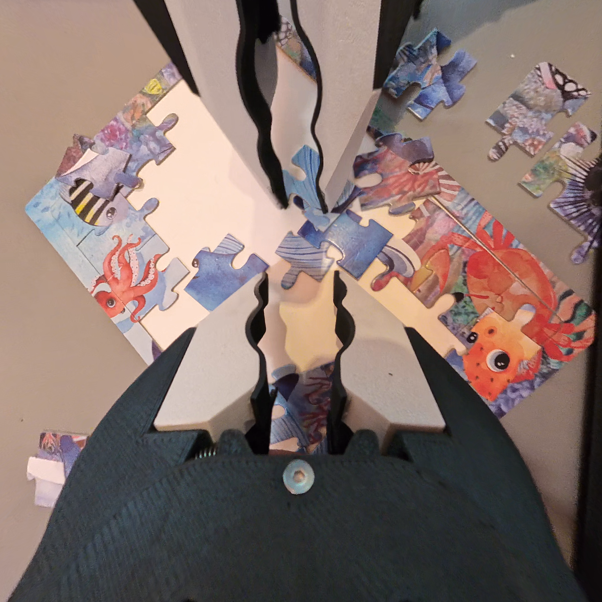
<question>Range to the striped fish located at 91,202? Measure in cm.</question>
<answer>17.2cm.</answer>
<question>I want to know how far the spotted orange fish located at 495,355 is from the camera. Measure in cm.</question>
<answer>14.3cm.</answer>
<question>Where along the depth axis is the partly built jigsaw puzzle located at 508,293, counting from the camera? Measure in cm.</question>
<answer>14.4cm.</answer>
